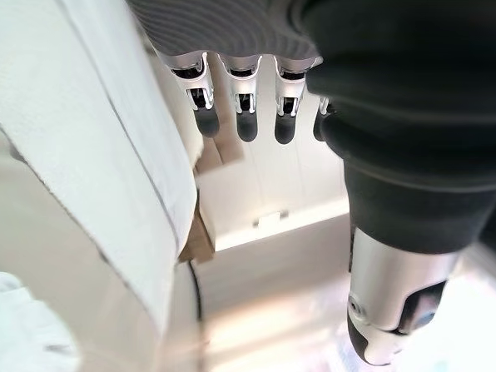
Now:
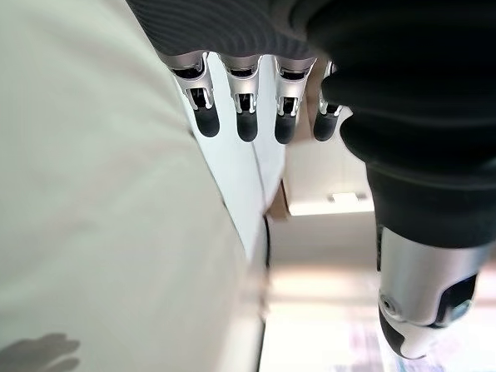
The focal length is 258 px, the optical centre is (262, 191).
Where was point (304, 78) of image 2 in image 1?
on the gripper
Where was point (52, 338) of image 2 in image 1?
out of view
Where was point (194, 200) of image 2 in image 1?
[32, 264]
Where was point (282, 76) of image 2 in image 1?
on the gripper
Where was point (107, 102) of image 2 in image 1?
out of view
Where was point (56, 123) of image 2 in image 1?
out of view
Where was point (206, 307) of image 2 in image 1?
out of view
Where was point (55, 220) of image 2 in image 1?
out of view
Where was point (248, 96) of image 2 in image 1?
on the gripper
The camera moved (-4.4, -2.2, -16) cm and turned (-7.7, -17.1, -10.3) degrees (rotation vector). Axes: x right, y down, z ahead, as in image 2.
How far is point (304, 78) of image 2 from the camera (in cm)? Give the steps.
In image 1: it moves with the camera, so can't triangulate
Estimated depth ≈ 14.4 cm
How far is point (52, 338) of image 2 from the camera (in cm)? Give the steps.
In image 1: out of view, so can't triangulate
Estimated depth ≈ 31.7 cm
